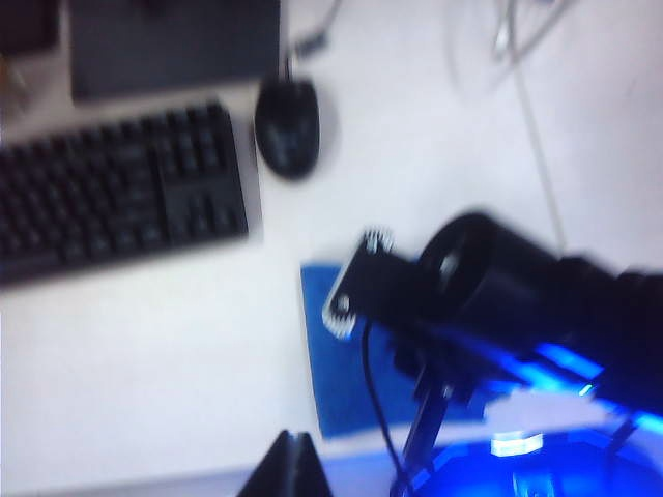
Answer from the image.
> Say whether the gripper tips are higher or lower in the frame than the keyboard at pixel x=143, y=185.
Lower.
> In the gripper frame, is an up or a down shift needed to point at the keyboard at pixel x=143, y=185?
Down.
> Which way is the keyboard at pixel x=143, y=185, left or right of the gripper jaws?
Left.
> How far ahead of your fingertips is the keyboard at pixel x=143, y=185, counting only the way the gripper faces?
Around 34.5 centimeters.
